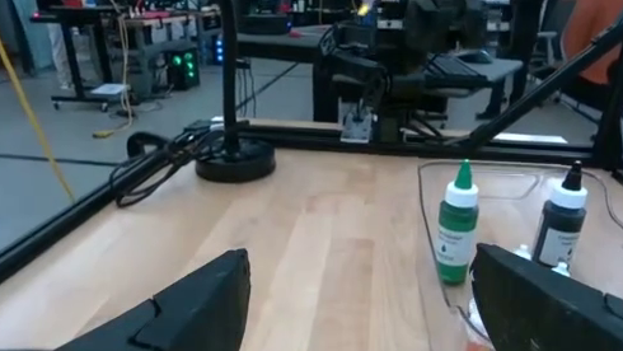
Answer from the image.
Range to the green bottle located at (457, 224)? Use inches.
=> 14.5 inches
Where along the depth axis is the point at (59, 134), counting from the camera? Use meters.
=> 3.517 meters
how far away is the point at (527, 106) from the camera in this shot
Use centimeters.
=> 70.2 centimeters
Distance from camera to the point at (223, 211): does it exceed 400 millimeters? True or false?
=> True
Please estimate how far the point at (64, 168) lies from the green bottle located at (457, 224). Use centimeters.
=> 312.5 centimeters
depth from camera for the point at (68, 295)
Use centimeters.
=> 38.7 centimeters
